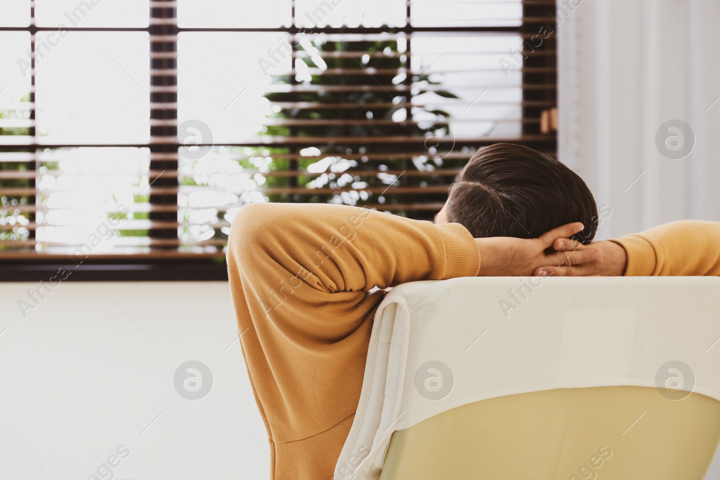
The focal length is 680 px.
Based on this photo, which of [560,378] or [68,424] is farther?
[68,424]

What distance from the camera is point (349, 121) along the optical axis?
203cm

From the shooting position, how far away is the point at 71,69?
1973 mm

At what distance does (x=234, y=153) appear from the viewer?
2.00 metres

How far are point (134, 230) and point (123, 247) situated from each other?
6 centimetres

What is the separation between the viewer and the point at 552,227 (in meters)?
0.85

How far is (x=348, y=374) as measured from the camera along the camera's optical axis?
2.30ft

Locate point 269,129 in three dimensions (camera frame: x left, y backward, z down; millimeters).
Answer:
(271, -2025, -330)

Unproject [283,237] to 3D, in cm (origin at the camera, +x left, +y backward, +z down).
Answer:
(7, -62, 0)

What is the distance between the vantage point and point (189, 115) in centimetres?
201

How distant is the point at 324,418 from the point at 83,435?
1.46 meters

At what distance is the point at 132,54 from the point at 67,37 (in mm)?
190

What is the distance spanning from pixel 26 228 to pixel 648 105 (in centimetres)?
175

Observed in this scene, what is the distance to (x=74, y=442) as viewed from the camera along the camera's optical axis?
1.89m

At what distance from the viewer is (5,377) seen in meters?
1.88

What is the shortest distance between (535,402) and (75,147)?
5.51 ft

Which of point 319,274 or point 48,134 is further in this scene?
point 48,134

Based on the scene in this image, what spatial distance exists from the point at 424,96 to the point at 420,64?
0.10 meters

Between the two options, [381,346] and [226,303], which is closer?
[381,346]

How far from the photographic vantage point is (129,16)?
2014mm

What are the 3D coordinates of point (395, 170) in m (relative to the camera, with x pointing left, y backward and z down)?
(-0.11, -2.06, -0.21)
